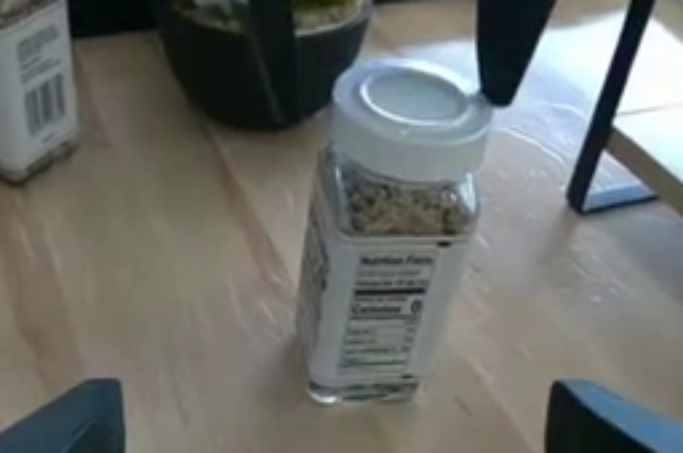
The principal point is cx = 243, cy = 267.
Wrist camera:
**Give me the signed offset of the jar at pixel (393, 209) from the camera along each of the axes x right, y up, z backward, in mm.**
(37, 16, -238)

